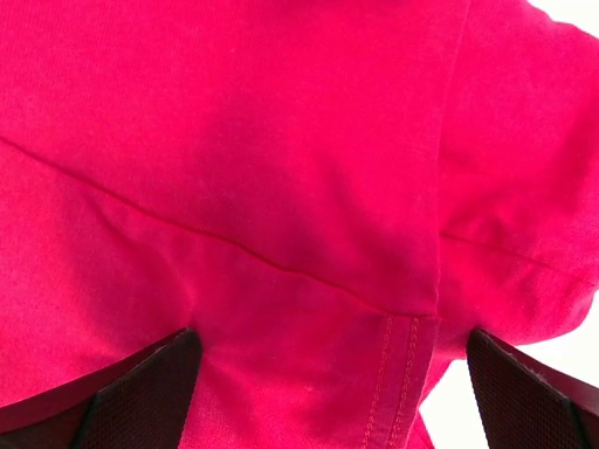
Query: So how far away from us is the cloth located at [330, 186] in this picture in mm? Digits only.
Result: 131
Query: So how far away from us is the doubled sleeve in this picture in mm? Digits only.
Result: 142
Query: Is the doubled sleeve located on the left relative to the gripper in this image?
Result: No.
